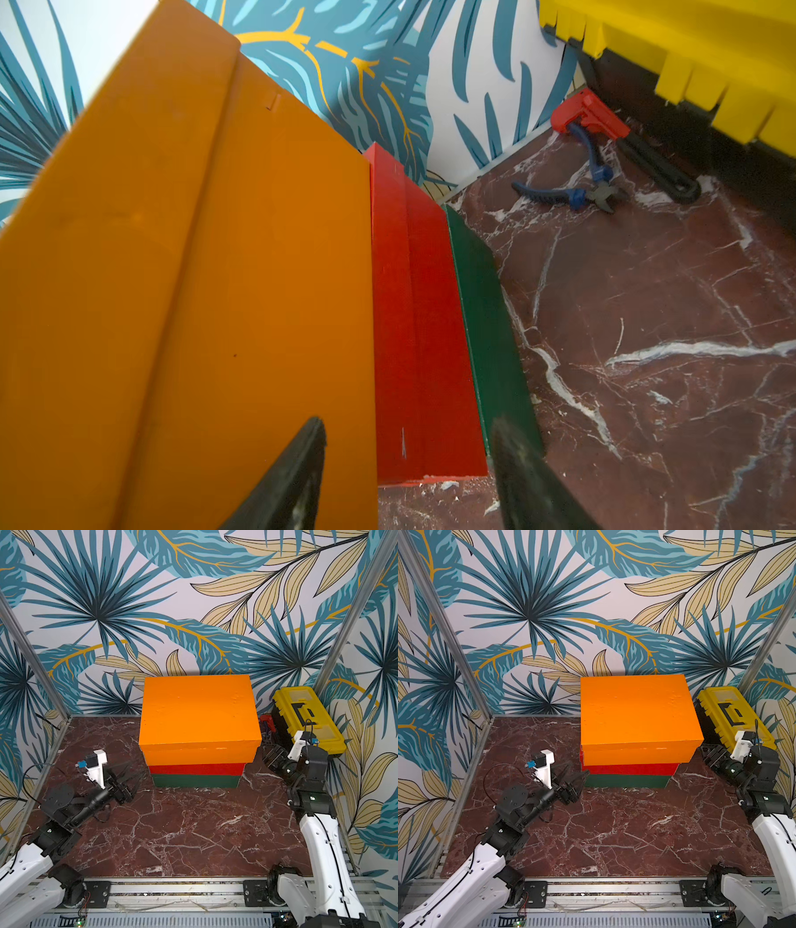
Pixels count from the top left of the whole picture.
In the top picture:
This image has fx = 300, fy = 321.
jaw alignment to the yellow-lidded black toolbox at <723, 69> (cm; count right and down as positive): [18.8, -10.4]
the yellow-lidded black toolbox at <723, 69> depth from viewpoint (cm): 17.7
